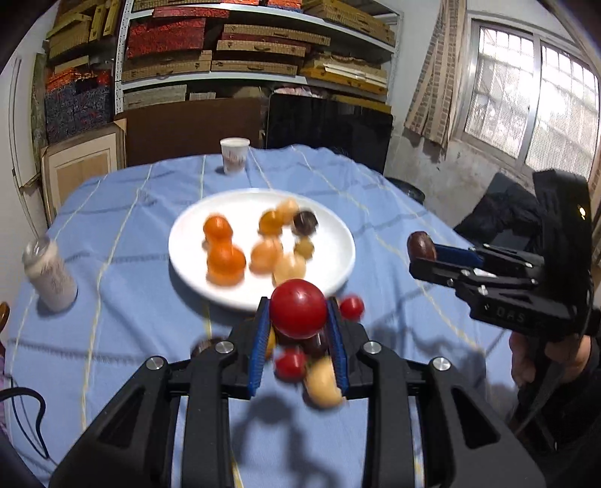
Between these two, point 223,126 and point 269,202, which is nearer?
point 269,202

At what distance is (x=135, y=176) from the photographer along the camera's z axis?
0.485 m

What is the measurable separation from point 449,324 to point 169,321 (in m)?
0.357

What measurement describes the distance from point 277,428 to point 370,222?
36.9 centimetres

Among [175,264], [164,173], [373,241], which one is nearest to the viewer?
[175,264]

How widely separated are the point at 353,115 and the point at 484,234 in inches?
44.92

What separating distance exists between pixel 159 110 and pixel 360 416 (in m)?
1.473

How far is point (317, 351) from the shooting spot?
19.7cm

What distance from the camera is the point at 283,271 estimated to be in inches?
10.16

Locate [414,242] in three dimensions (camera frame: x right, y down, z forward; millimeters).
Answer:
(98, -4, 177)

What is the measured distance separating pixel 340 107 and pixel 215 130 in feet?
2.672

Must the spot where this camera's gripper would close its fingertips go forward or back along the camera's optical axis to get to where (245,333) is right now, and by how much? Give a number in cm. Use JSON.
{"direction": "back", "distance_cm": 4.4}

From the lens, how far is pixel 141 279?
0.253 meters

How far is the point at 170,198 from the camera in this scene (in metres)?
0.416

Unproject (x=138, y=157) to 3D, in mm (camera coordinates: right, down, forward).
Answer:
(-905, -514, 1020)

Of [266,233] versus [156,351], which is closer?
[156,351]

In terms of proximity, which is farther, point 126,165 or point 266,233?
point 126,165

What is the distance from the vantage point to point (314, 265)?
0.314 metres

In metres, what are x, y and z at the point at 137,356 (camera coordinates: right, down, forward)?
(-0.163, 0.111, 0.175)

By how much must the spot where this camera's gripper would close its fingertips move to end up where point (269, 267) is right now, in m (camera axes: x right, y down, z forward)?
(-0.032, -0.010, 0.144)

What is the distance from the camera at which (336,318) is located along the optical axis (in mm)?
98

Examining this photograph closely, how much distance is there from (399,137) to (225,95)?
133.6cm

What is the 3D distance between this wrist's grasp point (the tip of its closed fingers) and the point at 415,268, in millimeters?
102

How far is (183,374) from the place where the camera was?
65 mm

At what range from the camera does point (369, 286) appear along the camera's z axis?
0.991 feet

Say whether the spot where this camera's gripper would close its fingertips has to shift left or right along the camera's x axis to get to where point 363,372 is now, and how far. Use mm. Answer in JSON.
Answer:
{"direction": "right", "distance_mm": 22}

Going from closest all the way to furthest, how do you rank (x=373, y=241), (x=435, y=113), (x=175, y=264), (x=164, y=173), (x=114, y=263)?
(x=175, y=264) → (x=114, y=263) → (x=373, y=241) → (x=164, y=173) → (x=435, y=113)
